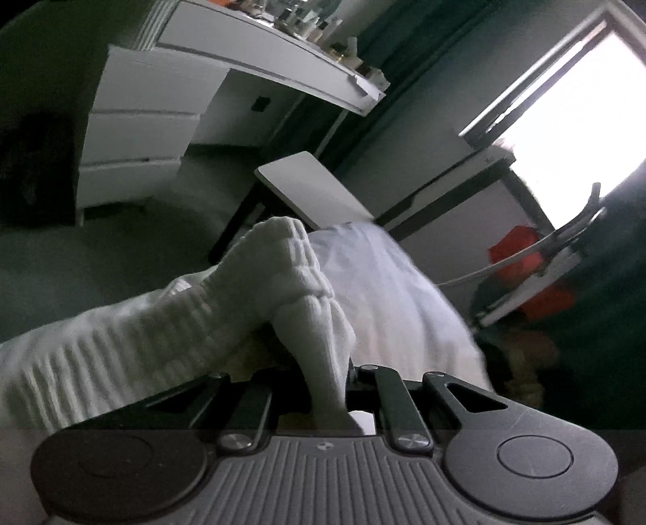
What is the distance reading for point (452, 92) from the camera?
4.136 feet

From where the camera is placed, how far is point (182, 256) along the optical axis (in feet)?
3.21

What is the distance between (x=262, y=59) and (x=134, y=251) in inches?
29.07

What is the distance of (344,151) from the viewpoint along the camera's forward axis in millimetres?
1458

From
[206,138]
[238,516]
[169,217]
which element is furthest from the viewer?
[206,138]

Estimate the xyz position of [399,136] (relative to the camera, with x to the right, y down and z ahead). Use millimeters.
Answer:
(384, -750, 1441)

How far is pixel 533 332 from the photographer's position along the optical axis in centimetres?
113.4

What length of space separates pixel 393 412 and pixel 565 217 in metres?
1.63

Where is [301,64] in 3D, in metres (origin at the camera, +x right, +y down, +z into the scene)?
(-0.084, -0.705, 0.809)

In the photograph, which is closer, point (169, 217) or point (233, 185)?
point (169, 217)

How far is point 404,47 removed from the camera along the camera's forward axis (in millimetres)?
1216

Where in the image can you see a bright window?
(573,112)

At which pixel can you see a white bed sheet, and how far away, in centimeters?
(387,290), 36.7 centimeters

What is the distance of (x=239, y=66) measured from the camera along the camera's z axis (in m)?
0.68

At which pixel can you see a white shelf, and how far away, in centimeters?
(282, 60), 75.0 centimeters

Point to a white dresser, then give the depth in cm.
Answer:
(133, 125), 60.4 cm

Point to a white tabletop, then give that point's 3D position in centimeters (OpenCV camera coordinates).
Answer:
(314, 190), at (-4.0, -28.6, 95.5)

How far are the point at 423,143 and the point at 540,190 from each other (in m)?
0.68

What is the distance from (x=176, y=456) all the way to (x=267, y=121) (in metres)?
1.71

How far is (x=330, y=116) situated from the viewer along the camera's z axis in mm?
1376

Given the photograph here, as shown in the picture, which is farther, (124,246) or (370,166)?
(370,166)

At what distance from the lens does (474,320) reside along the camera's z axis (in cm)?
90.1

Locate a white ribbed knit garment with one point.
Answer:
(225,307)
